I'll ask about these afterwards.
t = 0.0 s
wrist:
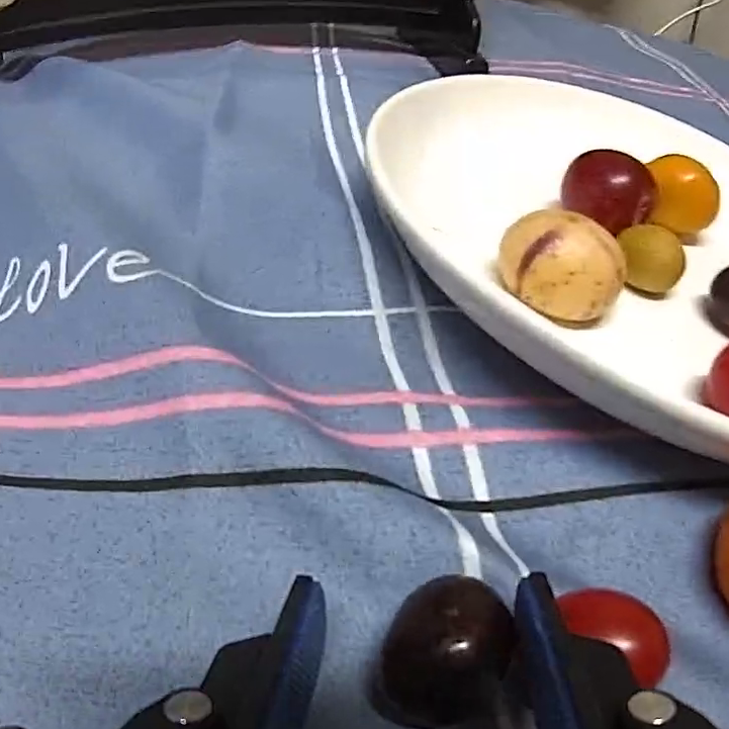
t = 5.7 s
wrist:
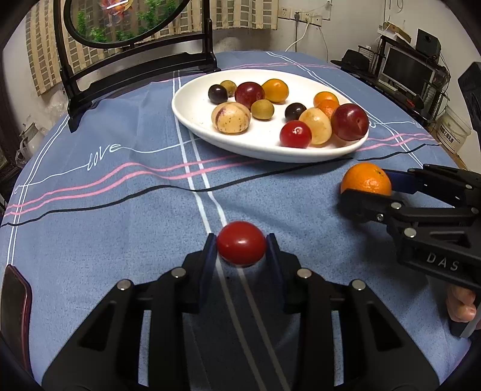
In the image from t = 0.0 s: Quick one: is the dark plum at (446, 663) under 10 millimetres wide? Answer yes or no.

No

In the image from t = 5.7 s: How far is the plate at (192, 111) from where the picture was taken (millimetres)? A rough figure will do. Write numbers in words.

Two hundred thirteen millimetres

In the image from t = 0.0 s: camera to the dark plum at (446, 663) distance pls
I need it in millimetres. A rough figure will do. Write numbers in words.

One hundred ten millimetres

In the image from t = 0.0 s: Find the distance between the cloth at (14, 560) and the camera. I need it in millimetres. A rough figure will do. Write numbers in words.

One hundred twenty-one millimetres

